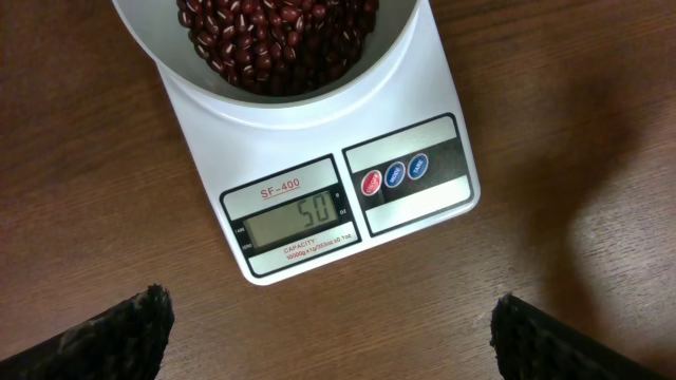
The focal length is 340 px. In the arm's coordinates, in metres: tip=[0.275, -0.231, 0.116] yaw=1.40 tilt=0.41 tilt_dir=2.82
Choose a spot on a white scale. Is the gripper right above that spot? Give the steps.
White scale: pixel (322, 190)
Spot straight below the gripper: (325, 238)
Offset right in the picture ≈ -0.002 m
Offset up in the picture ≈ 0.029 m
Picture right, in the arm's axes = (cos(yaw), sin(yaw)) = (cos(1.40), sin(1.40)) = (0.170, 0.985)
Picture up, in the arm's axes = (-sin(yaw), cos(yaw)) = (-0.985, 0.170)
Move = offset right × picture right + offset up × picture up = -0.002 × (0.170, 0.985) + 0.029 × (-0.985, 0.170) = (-0.029, 0.003) m
Target = tip + move = (0.275, -0.231) + (-0.029, 0.003) = (0.246, -0.228) m
Length of the move = √((-0.029)² + 0.003²) = 0.029 m
Lined up (within 0.02 m)? 0.029 ≥ 0.02, so no
